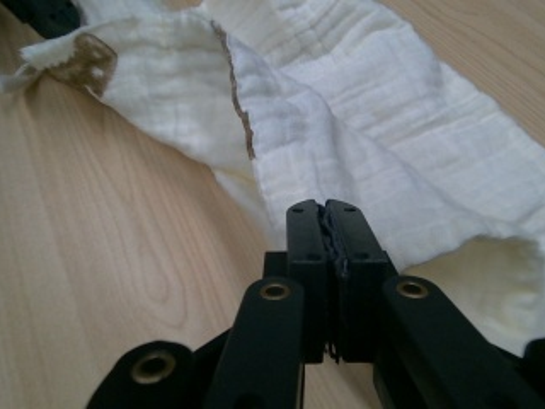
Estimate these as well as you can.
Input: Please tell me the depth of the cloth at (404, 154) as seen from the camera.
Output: The cloth at (404, 154) sits about 7.7 inches away.
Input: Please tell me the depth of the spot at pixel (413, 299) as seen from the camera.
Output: The spot at pixel (413, 299) sits about 2.6 inches away.
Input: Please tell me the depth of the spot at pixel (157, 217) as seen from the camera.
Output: The spot at pixel (157, 217) sits about 7.3 inches away.
